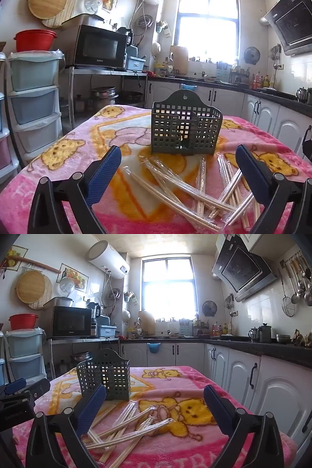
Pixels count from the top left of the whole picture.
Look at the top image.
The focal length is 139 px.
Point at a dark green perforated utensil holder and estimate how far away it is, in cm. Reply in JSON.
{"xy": [185, 127], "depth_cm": 34.9}
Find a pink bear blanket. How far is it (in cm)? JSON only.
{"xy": [63, 162], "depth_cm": 22.1}
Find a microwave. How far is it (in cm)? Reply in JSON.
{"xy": [99, 48], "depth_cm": 74.1}
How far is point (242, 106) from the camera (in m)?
1.60
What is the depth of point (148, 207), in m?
0.17
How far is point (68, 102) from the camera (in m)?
0.83
